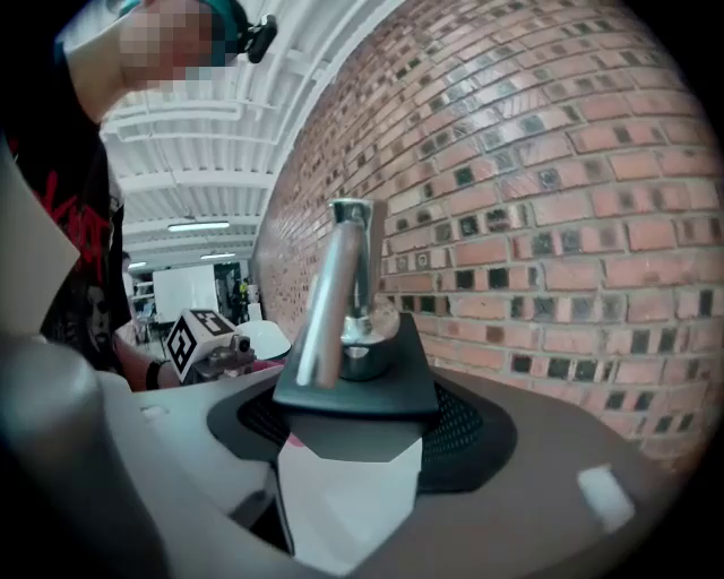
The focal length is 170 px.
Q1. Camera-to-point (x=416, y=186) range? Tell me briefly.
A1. Close to 0.437 meters.

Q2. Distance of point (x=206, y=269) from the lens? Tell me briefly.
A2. 2.427 meters.

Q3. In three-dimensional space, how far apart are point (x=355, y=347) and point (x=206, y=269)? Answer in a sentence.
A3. It's about 3.506 meters.

